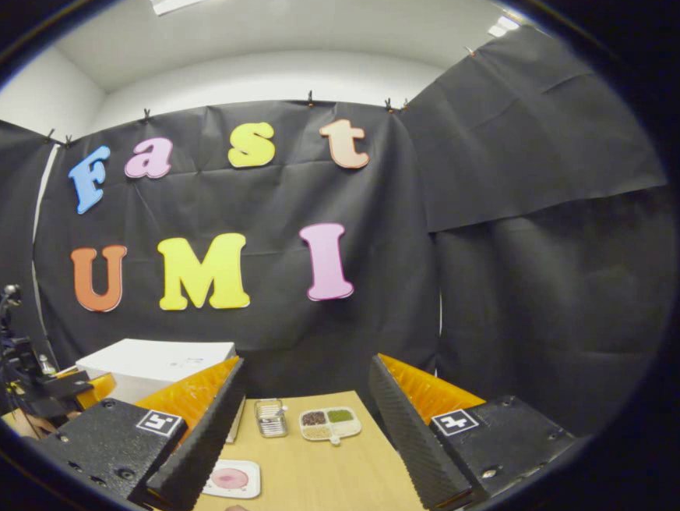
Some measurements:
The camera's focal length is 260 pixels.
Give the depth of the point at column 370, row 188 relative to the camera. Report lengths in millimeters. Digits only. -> 999
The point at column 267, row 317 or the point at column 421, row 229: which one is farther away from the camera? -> point at column 421, row 229
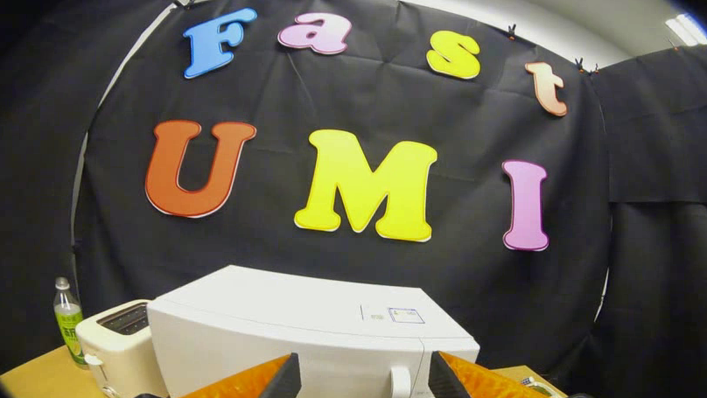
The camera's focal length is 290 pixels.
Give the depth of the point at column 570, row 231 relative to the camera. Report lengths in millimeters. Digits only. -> 673
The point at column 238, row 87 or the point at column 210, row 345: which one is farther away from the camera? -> point at column 238, row 87
